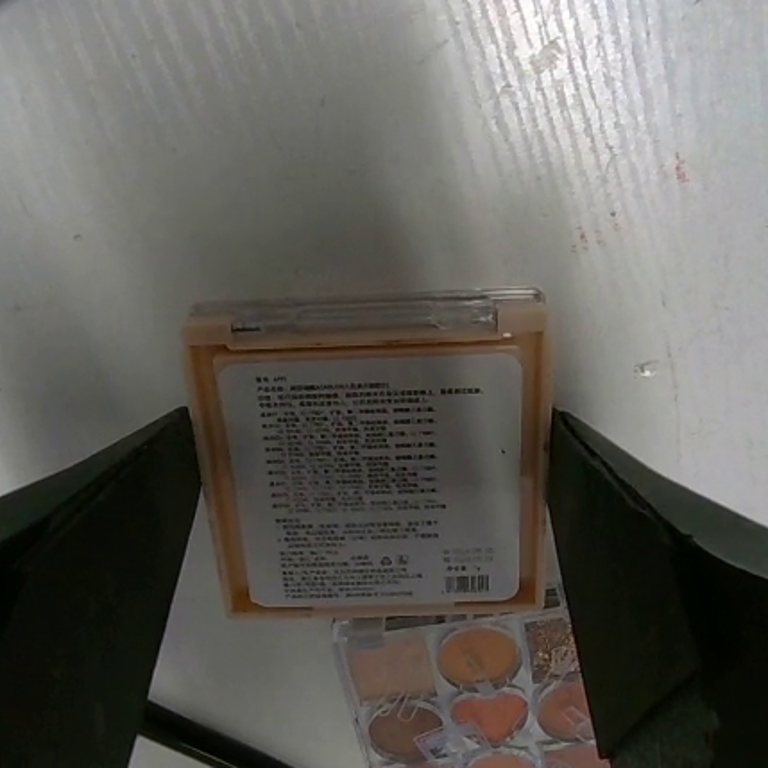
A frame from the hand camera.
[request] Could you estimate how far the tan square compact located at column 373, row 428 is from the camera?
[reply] 13.5 centimeters, roughly.
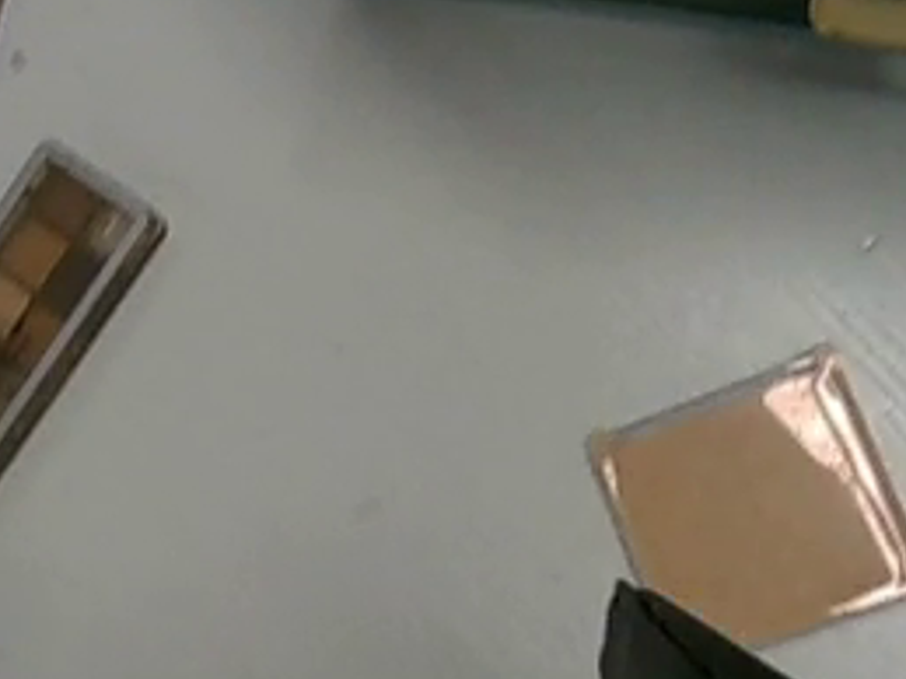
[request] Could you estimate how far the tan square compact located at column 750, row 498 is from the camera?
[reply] 35.3 centimeters, roughly.
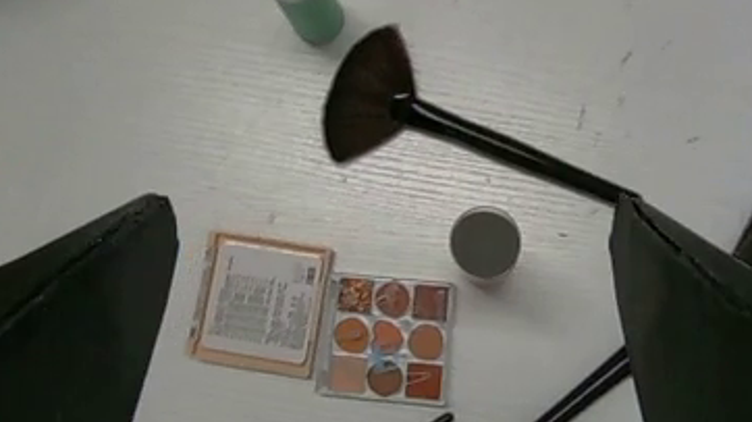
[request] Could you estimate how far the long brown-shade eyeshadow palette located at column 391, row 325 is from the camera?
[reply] 44.6 centimeters, roughly.
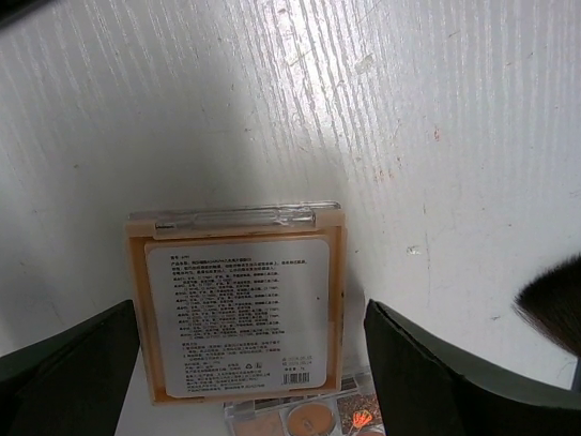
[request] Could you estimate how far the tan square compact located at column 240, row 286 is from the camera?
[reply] 13.8 centimeters, roughly.
